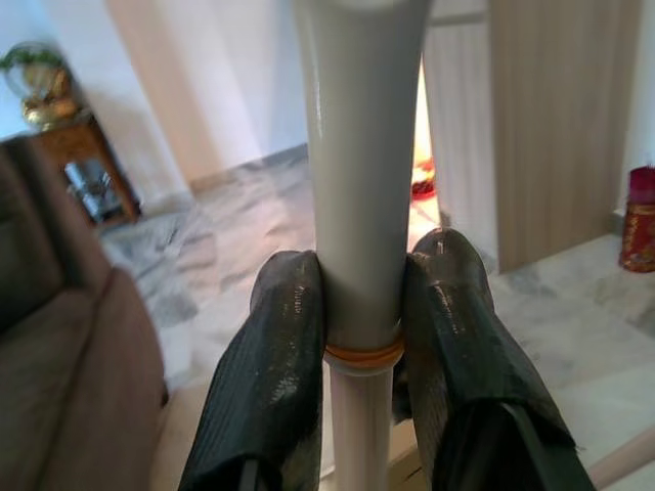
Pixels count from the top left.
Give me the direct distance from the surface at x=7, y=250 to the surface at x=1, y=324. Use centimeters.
14.5 cm
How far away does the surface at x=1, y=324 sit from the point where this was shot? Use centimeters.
79.5 cm
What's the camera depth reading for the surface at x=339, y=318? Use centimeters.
9.3 cm
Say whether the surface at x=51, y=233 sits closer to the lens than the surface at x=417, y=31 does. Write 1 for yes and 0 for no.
0
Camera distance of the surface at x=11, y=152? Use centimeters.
86.3 cm
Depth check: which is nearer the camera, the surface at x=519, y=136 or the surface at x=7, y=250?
the surface at x=7, y=250
